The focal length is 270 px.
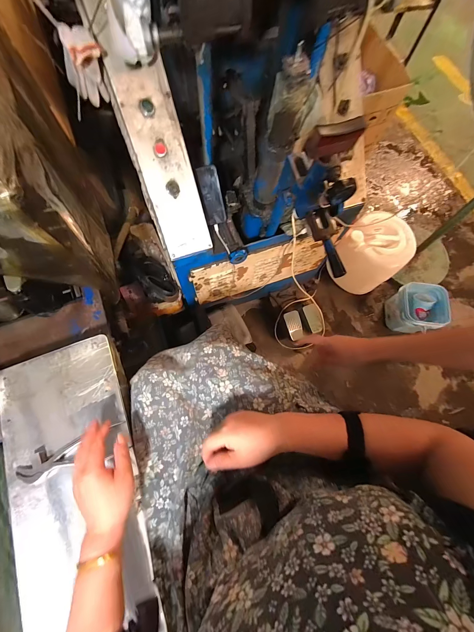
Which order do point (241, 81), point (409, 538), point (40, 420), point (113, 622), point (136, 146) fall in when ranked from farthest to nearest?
point (241, 81)
point (136, 146)
point (40, 420)
point (113, 622)
point (409, 538)

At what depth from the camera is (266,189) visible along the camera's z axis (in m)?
0.777

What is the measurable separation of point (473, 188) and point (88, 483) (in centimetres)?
248.7

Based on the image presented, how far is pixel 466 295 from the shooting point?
5.515ft

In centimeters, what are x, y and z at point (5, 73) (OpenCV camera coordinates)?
(-38.6, -40.5, 44.5)

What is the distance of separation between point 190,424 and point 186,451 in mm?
44

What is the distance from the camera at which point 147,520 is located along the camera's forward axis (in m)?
0.428

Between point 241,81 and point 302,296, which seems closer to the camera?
point 241,81

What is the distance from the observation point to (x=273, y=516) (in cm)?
36.8

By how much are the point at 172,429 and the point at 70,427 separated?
0.673ft

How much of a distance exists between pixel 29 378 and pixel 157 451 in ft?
1.006

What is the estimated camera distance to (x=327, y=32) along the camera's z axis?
563 mm

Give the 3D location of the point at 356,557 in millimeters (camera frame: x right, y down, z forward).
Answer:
(96, 194, 214)

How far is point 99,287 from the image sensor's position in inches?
26.68

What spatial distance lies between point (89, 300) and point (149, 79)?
1.772ft

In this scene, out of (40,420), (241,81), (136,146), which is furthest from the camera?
(241,81)

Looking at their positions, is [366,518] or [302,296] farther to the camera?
[302,296]

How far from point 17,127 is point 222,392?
53.3 cm

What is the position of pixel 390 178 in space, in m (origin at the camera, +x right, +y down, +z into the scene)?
(1.006, -0.897, 1.744)

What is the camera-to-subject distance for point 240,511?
37.8 cm

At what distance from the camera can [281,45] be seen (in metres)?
0.708

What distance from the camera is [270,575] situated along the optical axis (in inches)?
9.68

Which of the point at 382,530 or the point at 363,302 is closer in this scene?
the point at 382,530
